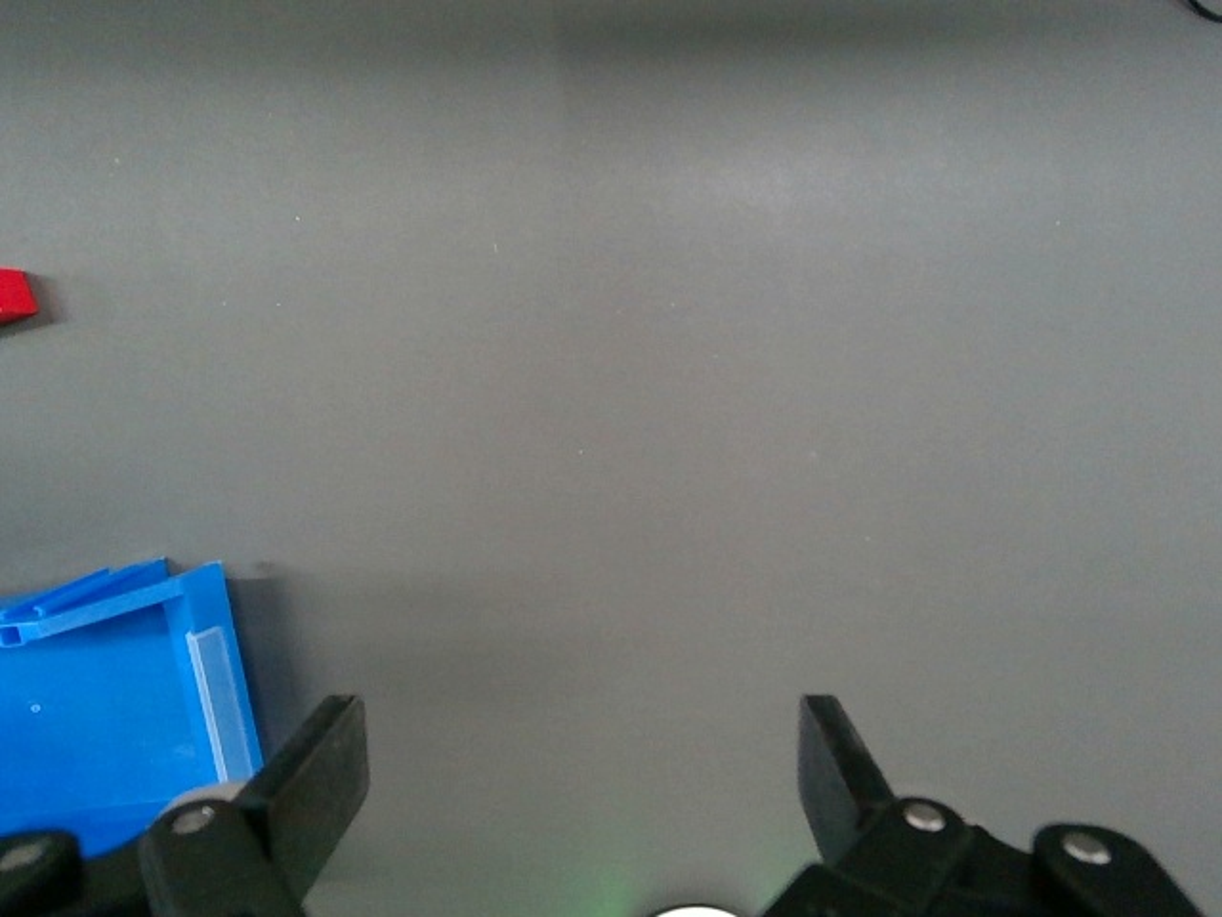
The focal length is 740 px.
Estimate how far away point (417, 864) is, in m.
0.664
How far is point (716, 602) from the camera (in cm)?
62.4
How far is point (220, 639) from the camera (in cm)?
59.6
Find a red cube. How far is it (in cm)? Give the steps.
Position in the image: (14, 295)
Endpoints: (20, 270), (20, 319)
Size in pixels = 319 − 270 = 49 px
Physical size ≈ 4.0 cm
Distance = focal length × physical size ÷ size in pixels = 740 × 4.0 ÷ 49 = 60.4 cm
